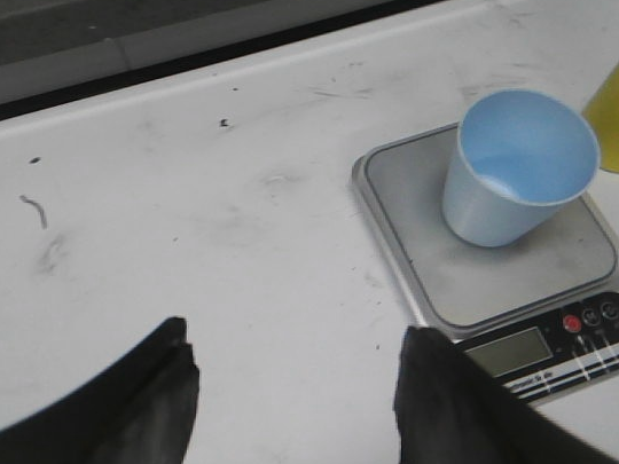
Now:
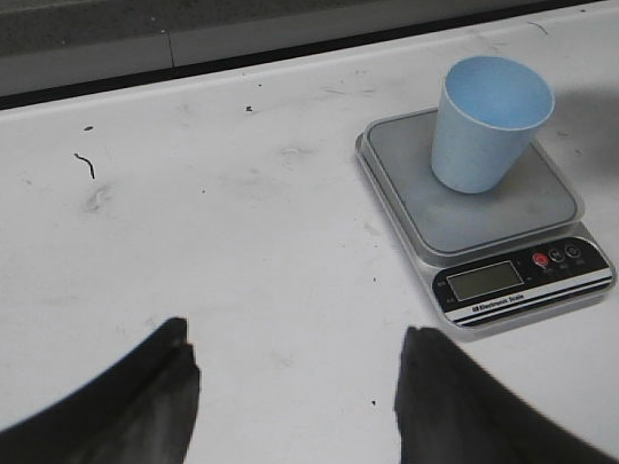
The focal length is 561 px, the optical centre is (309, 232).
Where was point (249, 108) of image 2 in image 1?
[224, 122]
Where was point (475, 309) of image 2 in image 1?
hidden
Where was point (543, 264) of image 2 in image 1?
[576, 329]
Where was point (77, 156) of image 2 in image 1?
[23, 199]
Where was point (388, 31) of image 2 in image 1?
[388, 4]
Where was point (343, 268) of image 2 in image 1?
[340, 336]
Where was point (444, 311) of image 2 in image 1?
hidden
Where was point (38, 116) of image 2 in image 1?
out of view
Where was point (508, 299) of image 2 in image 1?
[534, 379]
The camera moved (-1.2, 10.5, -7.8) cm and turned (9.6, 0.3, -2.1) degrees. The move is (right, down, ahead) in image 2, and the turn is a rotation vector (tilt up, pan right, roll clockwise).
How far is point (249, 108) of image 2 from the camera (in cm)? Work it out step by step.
Match in image 1: (224, 122)
Lens distortion: small
Without the rotation = (224, 122) rotated by (-9.6, -0.3, 2.1) degrees = (225, 214)
Disparity in y = 214 - 108 = 106 px
Pixels from centre = 214 - 232 = -18 px
Depth = (focal length × move down - pixels from centre × move ahead) / disparity = (561 × 10.5 - (-18) × (-7.8)) / 106 = (5890.5 - 140.4) / 106 = 5750.1 / 106 = 54.2 cm
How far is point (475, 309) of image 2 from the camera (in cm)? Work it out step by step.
Match in image 1: hidden, so can't triangulate
Estimated depth ≈ 40.2 cm
